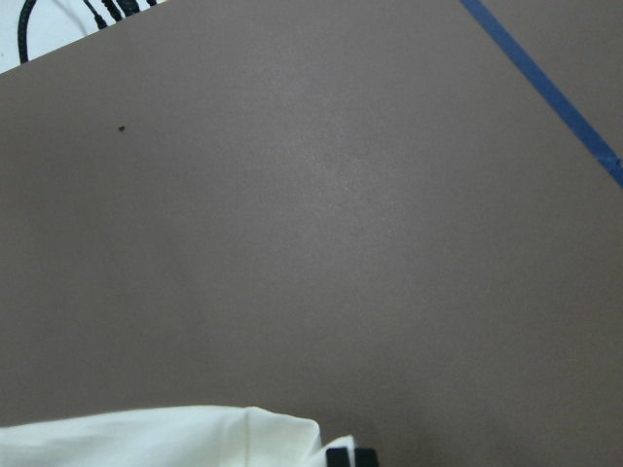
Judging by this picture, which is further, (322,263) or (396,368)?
(322,263)

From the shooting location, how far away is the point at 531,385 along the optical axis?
0.191 m

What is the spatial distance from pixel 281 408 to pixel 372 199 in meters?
0.108

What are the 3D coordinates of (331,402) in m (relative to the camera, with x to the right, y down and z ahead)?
(0.008, 0.074, 0.195)

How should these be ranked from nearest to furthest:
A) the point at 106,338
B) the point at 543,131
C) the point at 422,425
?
the point at 422,425 → the point at 106,338 → the point at 543,131

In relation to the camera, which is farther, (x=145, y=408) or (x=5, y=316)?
(x=5, y=316)

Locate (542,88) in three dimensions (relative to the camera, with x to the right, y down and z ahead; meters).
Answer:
(0.126, -0.079, 0.247)

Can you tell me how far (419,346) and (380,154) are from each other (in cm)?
10.1

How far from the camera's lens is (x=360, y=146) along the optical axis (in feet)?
0.795

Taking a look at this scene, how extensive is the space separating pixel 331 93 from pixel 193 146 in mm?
83

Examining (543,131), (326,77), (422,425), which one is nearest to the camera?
(422,425)

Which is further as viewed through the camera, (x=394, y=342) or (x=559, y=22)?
(x=559, y=22)

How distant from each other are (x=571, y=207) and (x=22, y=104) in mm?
313

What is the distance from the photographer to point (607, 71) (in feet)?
0.812

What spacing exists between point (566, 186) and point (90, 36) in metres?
0.296

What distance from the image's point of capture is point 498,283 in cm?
20.9

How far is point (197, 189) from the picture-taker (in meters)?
0.241

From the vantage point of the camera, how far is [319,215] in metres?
0.229

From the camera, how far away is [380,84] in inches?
10.10

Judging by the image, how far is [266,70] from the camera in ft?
0.875

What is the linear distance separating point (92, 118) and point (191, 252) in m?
0.109

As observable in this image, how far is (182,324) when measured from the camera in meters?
0.213

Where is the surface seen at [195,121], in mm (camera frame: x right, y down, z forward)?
(-67, -63, 257)
